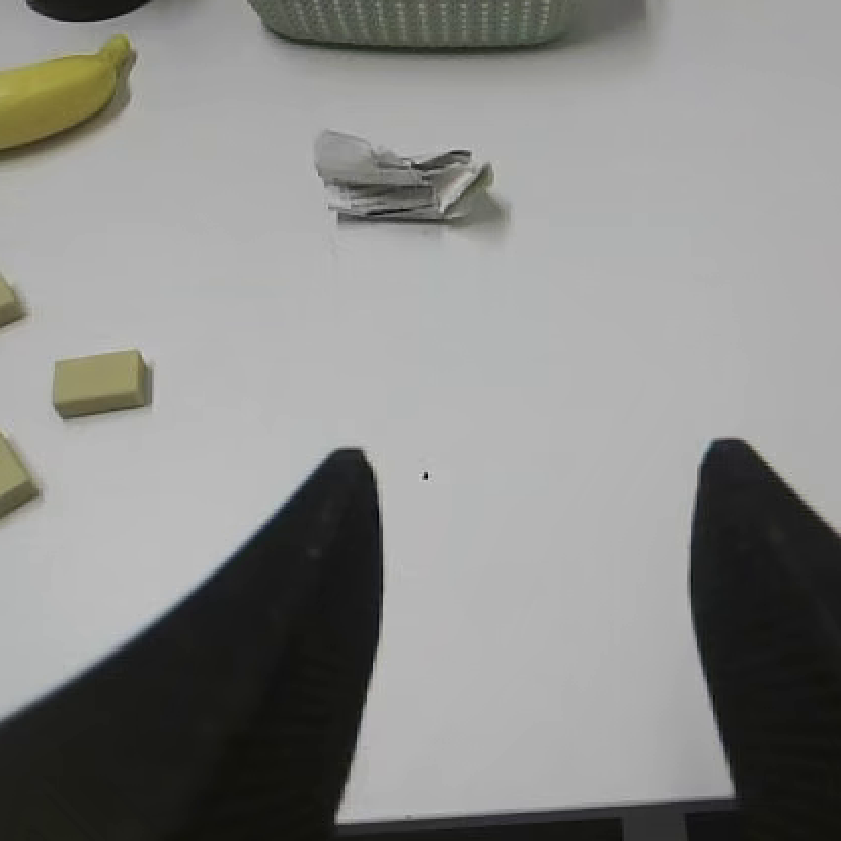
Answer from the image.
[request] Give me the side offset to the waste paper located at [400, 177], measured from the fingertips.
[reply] Just about 5.7 centimeters to the left.
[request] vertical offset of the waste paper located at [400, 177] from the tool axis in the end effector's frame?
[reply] It's 5.0 centimeters down in the gripper's frame.
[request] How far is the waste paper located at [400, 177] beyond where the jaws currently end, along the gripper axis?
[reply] 32.0 centimeters in the pointing direction.
